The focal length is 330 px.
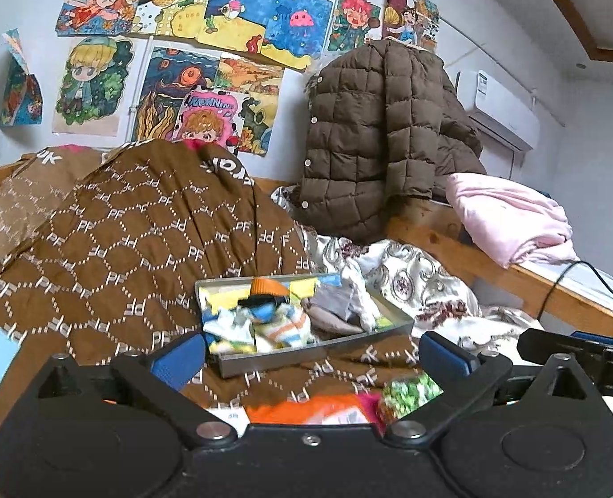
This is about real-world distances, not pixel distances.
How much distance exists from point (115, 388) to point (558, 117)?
3267 millimetres

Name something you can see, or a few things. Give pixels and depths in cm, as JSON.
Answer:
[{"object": "brown quilt", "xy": [129, 249], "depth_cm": 54.9}]

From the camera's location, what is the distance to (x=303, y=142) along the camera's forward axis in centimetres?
127.6

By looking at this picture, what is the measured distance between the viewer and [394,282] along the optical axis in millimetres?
723

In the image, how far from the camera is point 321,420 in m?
0.31

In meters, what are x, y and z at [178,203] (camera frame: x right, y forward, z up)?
(-0.281, 0.689, 0.100)

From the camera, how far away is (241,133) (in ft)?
3.81

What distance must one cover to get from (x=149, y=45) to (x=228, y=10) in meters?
0.31

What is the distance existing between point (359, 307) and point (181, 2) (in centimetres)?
116.9

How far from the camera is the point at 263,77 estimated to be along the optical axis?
1.12m

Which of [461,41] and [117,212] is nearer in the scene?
[117,212]

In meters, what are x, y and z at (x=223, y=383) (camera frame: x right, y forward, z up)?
(-0.115, 0.423, -0.185)

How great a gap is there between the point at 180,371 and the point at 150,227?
572mm

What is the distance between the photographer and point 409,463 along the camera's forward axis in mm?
49

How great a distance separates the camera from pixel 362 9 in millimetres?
1175

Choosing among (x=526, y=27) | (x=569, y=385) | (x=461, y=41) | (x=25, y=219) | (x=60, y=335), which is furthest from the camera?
(x=526, y=27)

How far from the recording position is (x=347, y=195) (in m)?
0.94
